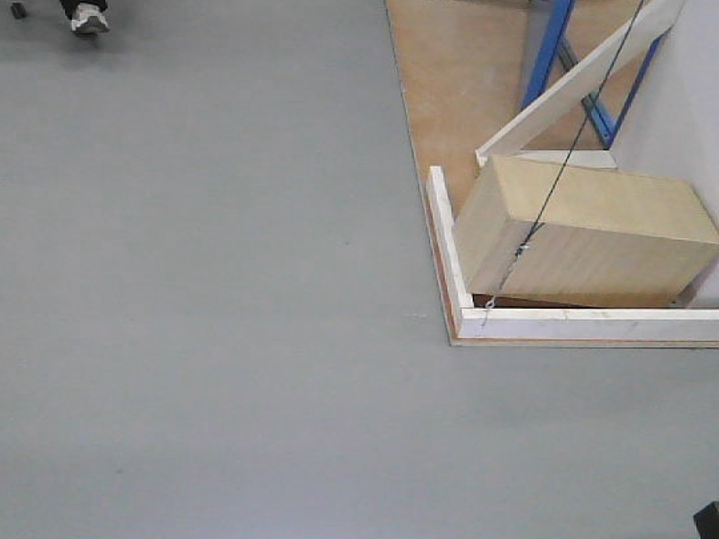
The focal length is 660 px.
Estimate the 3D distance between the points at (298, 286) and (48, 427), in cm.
68.8
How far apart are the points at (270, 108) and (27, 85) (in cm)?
87.9
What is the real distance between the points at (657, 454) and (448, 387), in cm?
44.2
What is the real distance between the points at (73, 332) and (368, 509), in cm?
81.8
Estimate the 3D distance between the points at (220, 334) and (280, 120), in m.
0.86
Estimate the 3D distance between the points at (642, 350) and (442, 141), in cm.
86.5
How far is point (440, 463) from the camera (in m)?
1.38
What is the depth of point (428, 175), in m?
1.86
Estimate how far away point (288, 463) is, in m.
1.38
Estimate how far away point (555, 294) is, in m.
1.58
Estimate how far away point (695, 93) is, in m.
1.48
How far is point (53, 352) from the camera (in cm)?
158.0
